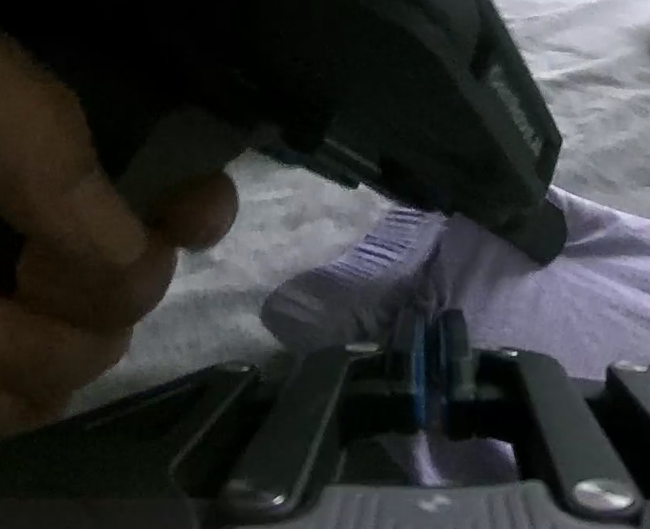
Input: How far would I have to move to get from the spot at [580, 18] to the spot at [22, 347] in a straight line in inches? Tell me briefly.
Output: roughly 18.8 in
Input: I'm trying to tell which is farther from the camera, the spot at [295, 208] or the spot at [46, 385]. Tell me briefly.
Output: The spot at [295, 208].
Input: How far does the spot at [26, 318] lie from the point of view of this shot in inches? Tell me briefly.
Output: The camera is 4.1 in from the spot at [26, 318].
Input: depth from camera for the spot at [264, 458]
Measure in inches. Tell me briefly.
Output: Roughly 2.7 in from the viewpoint.
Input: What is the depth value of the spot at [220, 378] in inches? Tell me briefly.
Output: Depth: 3.6 in.
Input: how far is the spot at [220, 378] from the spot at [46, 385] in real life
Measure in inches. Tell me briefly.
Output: It's about 1.7 in.
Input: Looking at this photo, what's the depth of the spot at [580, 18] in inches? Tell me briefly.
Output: Roughly 17.0 in.
